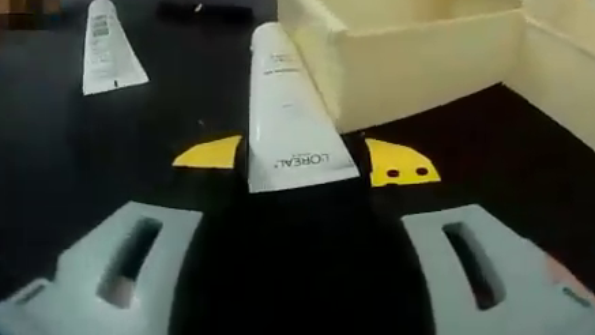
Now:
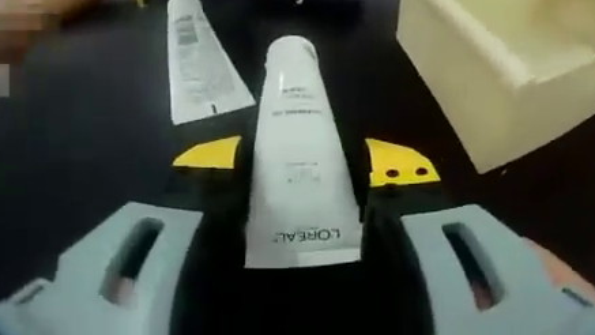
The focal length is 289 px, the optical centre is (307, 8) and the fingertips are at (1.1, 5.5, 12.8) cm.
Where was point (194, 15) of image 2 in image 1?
[107, 15]
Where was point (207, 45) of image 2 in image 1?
[115, 37]
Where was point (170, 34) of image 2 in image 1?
[88, 29]
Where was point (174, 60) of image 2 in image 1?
[89, 48]
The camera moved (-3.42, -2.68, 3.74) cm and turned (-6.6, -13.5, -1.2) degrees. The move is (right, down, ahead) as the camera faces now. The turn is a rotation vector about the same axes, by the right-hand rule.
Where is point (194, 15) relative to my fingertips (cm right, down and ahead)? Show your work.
Match in image 1: (107, 15)
Lens distortion: large, but it mostly cancels out here
Corrected for the turn = (107, 15) rotated by (6.6, 13.5, 1.2) degrees = (195, -20)
Disparity in y = -20 - 15 = -35 px
Pixels from centre = -20 - 8 = -28 px
Depth = (focal length × move down - pixels from centre × move ahead) / disparity = (289 × (-2.68) - (-28) × 3.74) / (-35) = (-774.52 - (-104.72)) / (-35) = -669.8 / (-35) = 19.1 cm
Right of the camera ≈ -7.9 cm
Down from the camera ≈ 0.5 cm
From the fingertips = (right, down, depth) - fingertips = (-7.9, 0.5, 19.1) - (1.1, 5.5, 12.8) = (-9.0, -5.0, 6.3) cm
Would closing now pinch that exact spot? no
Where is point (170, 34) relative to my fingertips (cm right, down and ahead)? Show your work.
Match in image 1: (88, 29)
Lens distortion: large, but it mostly cancels out here
Corrected for the turn = (88, 29) rotated by (6.6, 13.5, 1.2) degrees = (181, -8)
Disparity in y = -8 - 34 = -42 px
Pixels from centre = -8 - 8 = -16 px
Depth = (focal length × move down - pixels from centre × move ahead) / disparity = (289 × (-2.68) - (-16) × 3.74) / (-42) = (-774.52 - (-59.84)) / (-42) = -714.68 / (-42) = 17.0 cm
Right of the camera ≈ -8.7 cm
Down from the camera ≈ 1.7 cm
From the fingertips = (right, down, depth) - fingertips = (-8.7, 1.7, 17.0) - (1.1, 5.5, 12.8) = (-9.8, -3.8, 4.2) cm
Would closing now pinch that exact spot? no
